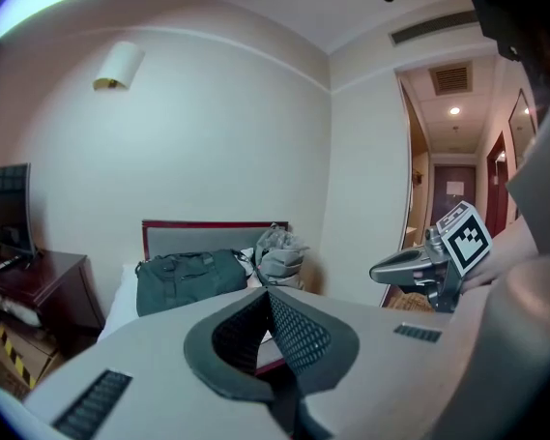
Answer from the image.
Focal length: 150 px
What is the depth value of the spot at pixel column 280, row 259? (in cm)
69.3 cm
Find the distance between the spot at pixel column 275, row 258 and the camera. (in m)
0.706 m
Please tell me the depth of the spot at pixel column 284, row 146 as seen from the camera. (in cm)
95.1 cm
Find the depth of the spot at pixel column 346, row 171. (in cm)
110.9 cm
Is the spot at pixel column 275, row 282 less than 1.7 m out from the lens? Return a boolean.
true
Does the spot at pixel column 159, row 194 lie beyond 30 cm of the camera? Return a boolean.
true
